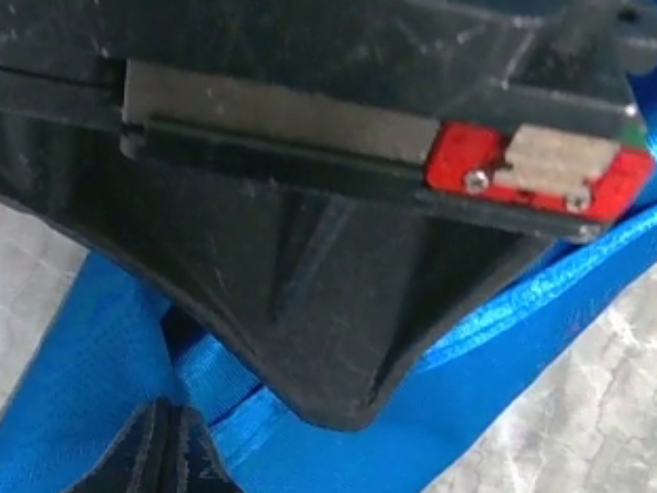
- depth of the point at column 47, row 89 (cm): 8.3
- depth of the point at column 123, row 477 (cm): 10.1
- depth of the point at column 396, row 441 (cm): 16.8
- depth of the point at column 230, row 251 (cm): 12.1
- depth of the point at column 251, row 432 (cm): 15.4
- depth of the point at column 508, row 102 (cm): 7.3
